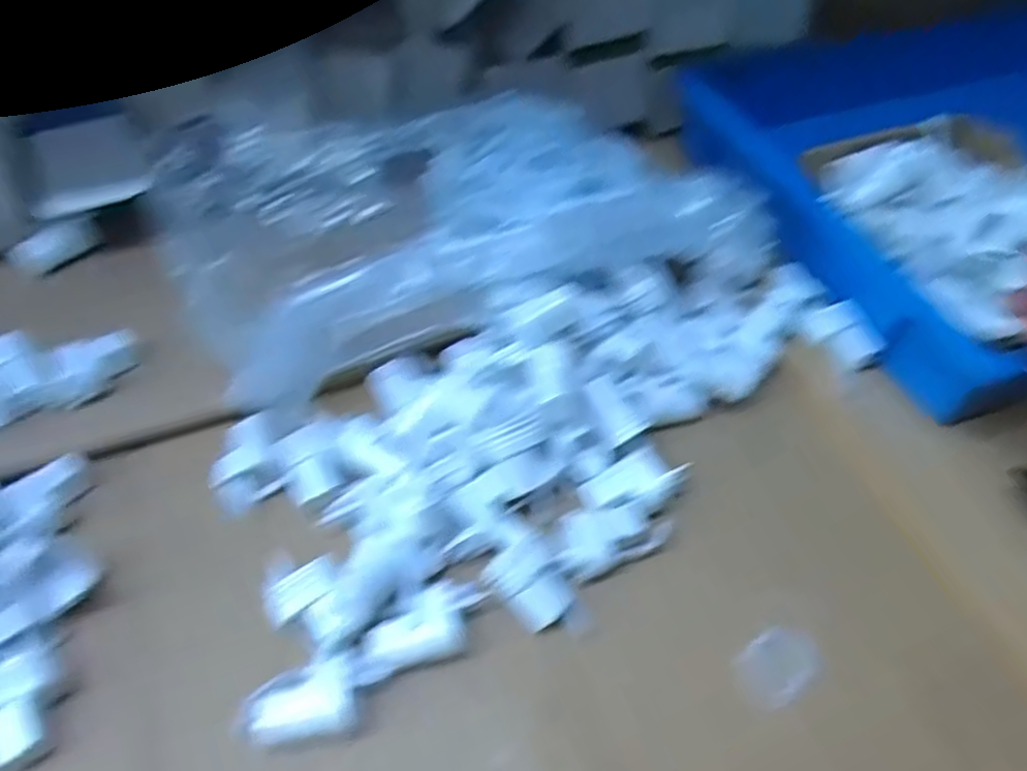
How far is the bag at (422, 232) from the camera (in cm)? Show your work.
Opposite edges: (204, 339), (753, 193)
Physical size: about 38.4 cm
Size in pixels = sqrt((753 - 204)^2 + (339 - 193)^2) = 568 px
Focal length: about 740 px
Distance = focal length * physical size / size in pixels = 740 * 38.4 / 568 = 50.0 cm
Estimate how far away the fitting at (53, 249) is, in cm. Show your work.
Opposite edges: (13, 266), (95, 224)
Physical size: about 6.6 cm
Size in pixels = sqrt((95 - 13)^2 + (266 - 224)^2) = 92 px
Distance = focal length * physical size / size in pixels = 740 * 6.6 / 92 = 53.1 cm
